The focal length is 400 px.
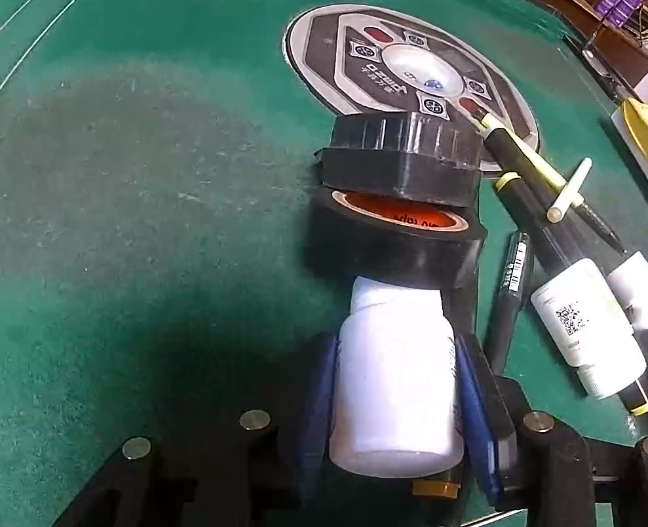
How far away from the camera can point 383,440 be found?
84 mm

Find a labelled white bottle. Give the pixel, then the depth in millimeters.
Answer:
(586, 330), 130 millimeters

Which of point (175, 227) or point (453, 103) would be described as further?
point (453, 103)

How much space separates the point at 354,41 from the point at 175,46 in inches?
4.69

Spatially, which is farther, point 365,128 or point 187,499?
point 365,128

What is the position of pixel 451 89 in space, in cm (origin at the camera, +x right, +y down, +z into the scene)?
(8.3, -11.7, 24.2)

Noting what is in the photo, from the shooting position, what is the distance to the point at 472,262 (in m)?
0.115

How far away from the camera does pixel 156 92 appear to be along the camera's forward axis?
0.557 feet

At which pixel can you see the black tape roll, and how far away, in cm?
(394, 237), 10.6 cm

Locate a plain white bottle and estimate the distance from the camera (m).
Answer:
[394, 381], 0.092 m

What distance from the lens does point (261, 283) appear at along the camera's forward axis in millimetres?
137

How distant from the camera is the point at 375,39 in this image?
0.824 ft

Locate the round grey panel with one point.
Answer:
(405, 67)

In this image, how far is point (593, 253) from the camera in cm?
19.6

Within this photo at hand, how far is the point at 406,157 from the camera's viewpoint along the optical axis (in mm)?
112

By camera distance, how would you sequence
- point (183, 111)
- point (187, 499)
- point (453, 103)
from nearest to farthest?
point (187, 499), point (183, 111), point (453, 103)

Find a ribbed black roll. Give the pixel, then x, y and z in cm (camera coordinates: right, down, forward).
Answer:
[400,160], at (2.2, -3.0, 11.3)

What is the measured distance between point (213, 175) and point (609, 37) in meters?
1.562

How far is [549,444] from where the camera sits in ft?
0.206

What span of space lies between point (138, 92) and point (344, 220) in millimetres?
132

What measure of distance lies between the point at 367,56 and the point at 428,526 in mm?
252

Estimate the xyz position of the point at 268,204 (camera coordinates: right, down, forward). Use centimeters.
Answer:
(-2.2, -2.3, 15.5)
